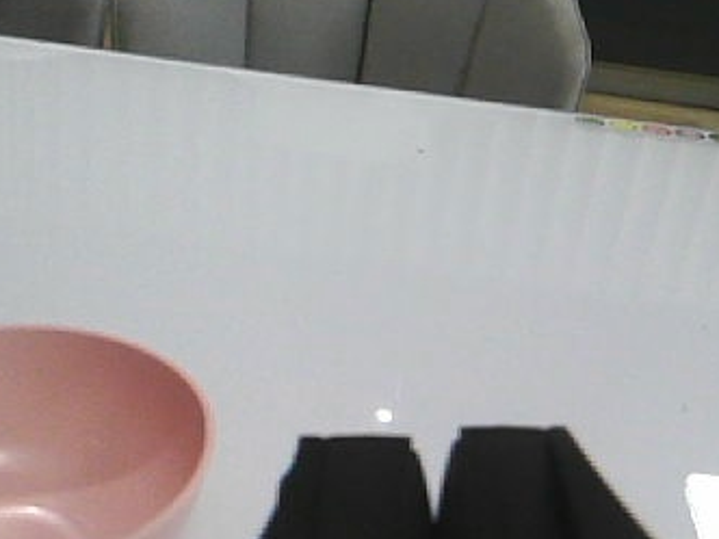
The surface at (538, 187) is at a depth of 73.8 centimeters.
Of the surface at (113, 44) and the surface at (652, 226), nearest the camera position is the surface at (652, 226).
The depth at the surface at (652, 358) is 55.4 centimeters.
